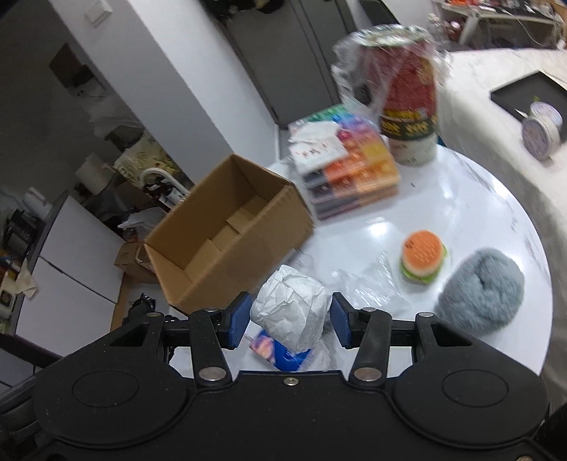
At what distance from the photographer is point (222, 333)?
92mm

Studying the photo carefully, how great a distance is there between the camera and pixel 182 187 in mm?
1095

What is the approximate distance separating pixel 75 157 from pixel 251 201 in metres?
2.23

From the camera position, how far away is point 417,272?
0.26 meters

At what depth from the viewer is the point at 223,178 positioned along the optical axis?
41.1 centimetres

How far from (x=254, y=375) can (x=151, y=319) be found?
0.05 meters

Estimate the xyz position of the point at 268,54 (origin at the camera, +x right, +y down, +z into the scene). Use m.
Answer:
(-0.153, -1.191, 1.459)

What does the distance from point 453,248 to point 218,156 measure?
0.95 metres

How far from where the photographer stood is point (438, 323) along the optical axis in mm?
78

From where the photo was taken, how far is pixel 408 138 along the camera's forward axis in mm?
336

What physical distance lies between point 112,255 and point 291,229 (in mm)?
1755

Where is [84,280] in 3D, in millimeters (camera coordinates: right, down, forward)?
(-1301, 289, 1273)

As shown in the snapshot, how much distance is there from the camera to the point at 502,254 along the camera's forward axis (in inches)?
7.72

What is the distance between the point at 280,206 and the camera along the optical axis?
30.7 cm

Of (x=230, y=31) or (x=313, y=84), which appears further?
(x=313, y=84)

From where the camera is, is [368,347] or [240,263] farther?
[240,263]

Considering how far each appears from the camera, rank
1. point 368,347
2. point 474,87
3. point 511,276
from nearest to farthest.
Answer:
point 368,347 → point 511,276 → point 474,87

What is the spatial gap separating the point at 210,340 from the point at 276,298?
0.204 ft

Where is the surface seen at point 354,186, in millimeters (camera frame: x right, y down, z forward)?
(86, -65, 350)

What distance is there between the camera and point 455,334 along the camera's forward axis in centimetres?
7.0

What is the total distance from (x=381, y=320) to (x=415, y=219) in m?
0.28

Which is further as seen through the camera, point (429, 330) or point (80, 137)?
point (80, 137)

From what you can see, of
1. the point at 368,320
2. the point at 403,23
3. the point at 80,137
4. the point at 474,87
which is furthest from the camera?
the point at 80,137
